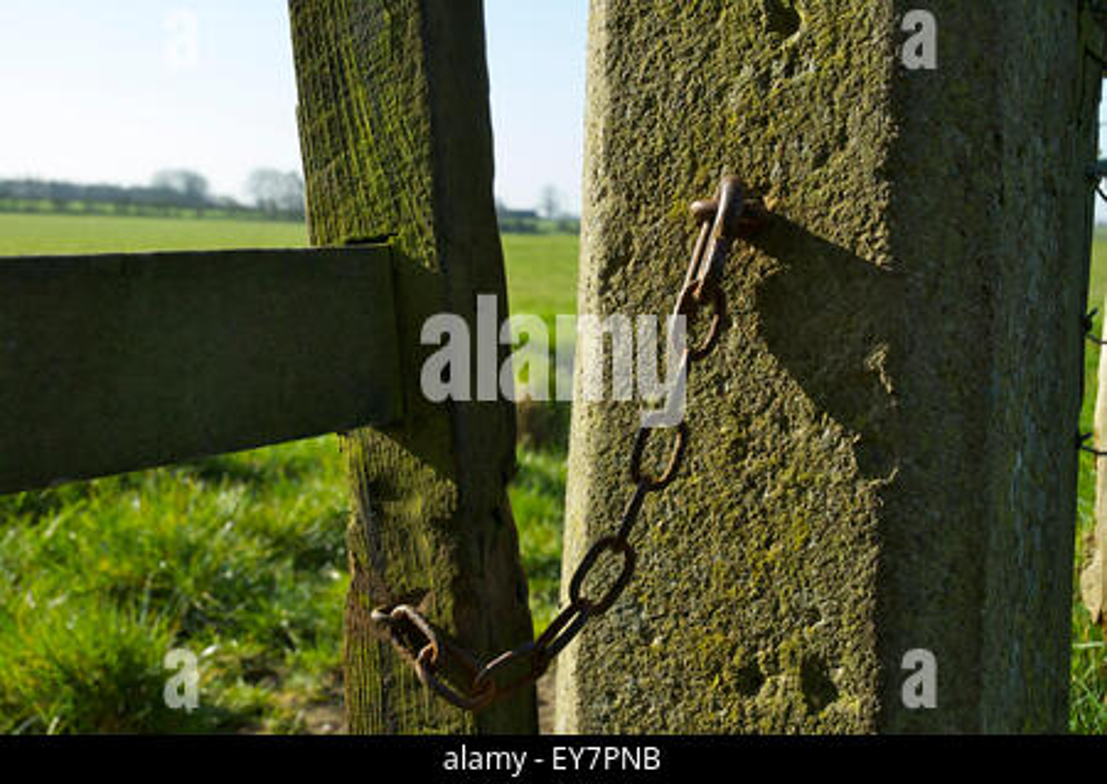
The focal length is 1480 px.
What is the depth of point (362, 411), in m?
0.883
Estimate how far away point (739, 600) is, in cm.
90.5
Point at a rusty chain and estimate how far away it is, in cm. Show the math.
Pixel: (584, 610)
Edge pixels: (466, 709), (761, 207)
Size in pixels = √((761 − 466)² + (709 − 207)²) = 582 px
Real size ≈ 33.0 cm
Distance from the camera = focal length × real size / size in pixels = 1480 × 33.0 / 582 = 83.9 cm
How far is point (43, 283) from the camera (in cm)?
76.4
